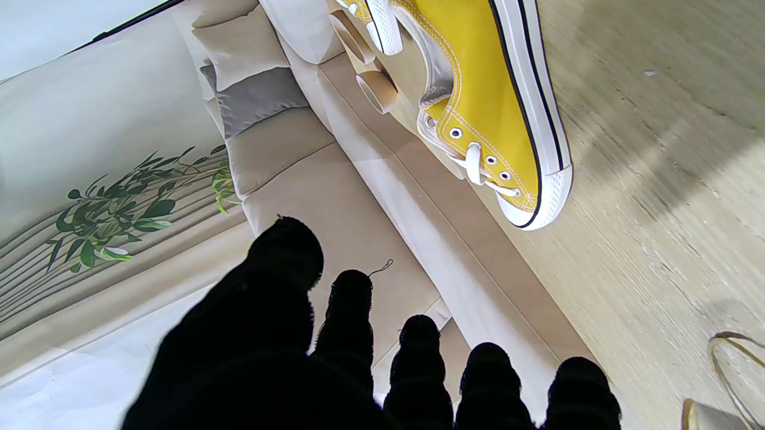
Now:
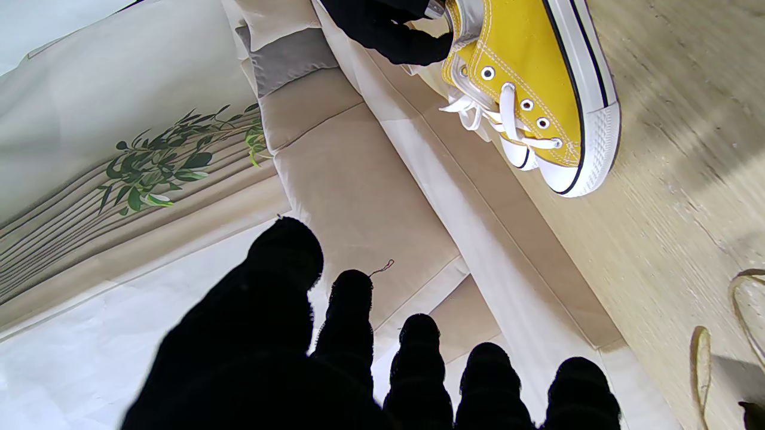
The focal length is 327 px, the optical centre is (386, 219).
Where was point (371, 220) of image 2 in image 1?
[348, 264]
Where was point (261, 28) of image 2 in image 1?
[227, 68]
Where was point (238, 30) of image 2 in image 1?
[202, 69]
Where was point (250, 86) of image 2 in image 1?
[216, 127]
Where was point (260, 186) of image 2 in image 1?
[228, 234]
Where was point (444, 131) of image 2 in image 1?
[418, 171]
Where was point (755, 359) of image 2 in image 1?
[738, 412]
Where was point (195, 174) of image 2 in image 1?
[157, 223]
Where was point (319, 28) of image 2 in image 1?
[288, 68]
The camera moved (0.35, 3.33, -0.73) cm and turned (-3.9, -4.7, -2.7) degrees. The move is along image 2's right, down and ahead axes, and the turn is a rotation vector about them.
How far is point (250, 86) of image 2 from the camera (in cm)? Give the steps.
In image 1: (216, 127)
Lens distortion: small
With the camera's turn undone = (216, 127) rotated by (3.9, 4.7, 2.7) degrees = (250, 99)
Disparity in y = 99 - 86 = 13 px
Pixels from centre = 99 - 219 = -120 px
Depth = (focal length * move down - pixels from centre * move ahead) / disparity = (327 * 3.33 - (-120) * (-0.73)) / 13 = (1088.91 - 87.6) / 13 = 1001.31 / 13 = 77.0 cm
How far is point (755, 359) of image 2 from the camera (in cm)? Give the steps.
In image 1: (738, 412)
Lens distortion: too large to triangulate
Depth ≈ 20.3 cm
